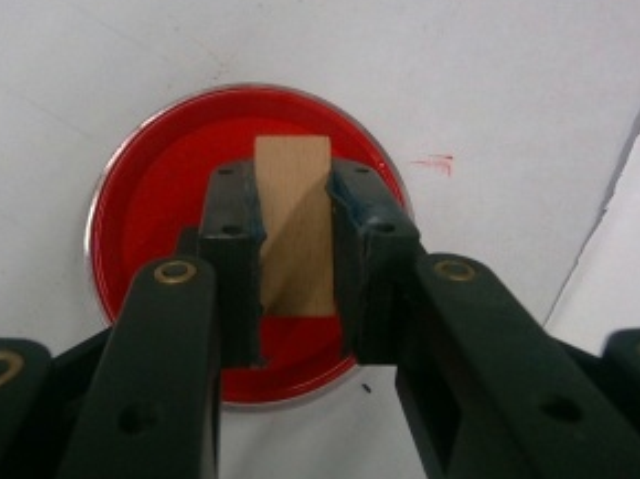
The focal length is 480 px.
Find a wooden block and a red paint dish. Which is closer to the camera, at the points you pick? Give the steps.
Wooden block: at (292, 157), depth ≈ 9.4 cm
Red paint dish: at (197, 135), depth ≈ 11.9 cm
Depths: 9.4 < 11.9
Answer: wooden block
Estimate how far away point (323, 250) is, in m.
0.097
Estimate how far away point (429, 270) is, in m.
0.076
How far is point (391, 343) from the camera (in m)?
0.085
